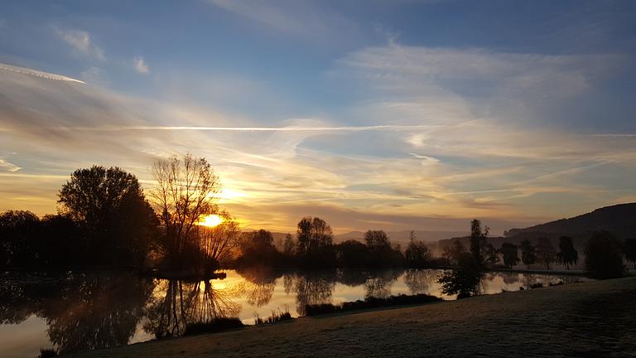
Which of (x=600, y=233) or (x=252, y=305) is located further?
(x=600, y=233)

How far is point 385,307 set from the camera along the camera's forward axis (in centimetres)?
2772

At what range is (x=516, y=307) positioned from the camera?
17531 millimetres

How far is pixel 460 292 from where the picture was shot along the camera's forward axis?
36.9 meters

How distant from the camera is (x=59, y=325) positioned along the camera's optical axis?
2322 cm

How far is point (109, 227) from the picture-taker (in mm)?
69250

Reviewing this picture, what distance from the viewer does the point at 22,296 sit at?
3494 centimetres

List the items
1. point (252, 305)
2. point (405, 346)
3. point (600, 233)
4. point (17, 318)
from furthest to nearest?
point (600, 233) → point (252, 305) → point (17, 318) → point (405, 346)

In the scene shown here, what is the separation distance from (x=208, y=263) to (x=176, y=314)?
3443 centimetres

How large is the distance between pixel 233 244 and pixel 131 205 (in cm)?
2315

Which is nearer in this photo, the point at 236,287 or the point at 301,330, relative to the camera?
the point at 301,330

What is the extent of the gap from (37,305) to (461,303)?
32.6 meters

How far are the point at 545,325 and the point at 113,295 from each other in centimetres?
3721

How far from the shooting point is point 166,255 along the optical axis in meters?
65.8

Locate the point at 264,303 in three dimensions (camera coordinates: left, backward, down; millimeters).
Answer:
(4853, -33656, 11324)

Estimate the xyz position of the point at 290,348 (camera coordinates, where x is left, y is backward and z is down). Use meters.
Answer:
(0.95, -12.71, 5.81)

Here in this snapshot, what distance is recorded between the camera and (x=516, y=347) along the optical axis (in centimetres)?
1067

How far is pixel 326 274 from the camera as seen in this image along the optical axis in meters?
72.8

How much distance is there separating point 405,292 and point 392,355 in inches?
1364

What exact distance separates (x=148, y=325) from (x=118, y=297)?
1488cm

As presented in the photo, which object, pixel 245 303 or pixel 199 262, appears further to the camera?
pixel 199 262

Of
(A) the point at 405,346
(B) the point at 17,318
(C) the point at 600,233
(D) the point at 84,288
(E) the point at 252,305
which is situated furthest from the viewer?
(C) the point at 600,233

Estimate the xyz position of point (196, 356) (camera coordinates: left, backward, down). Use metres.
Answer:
(4.23, -12.93, 6.20)
